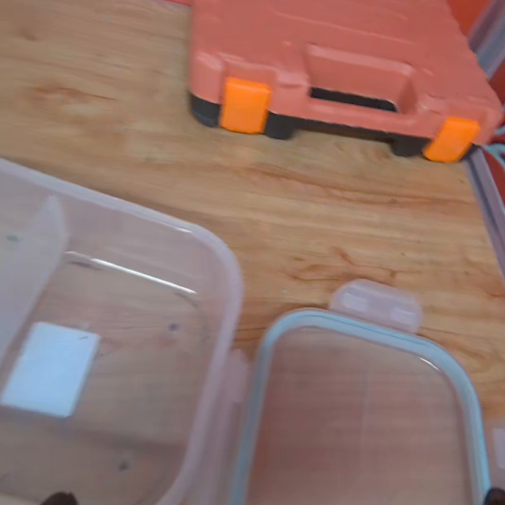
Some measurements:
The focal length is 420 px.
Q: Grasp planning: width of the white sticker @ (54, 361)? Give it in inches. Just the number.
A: 1.5
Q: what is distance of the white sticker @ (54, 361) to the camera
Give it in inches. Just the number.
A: 8.9
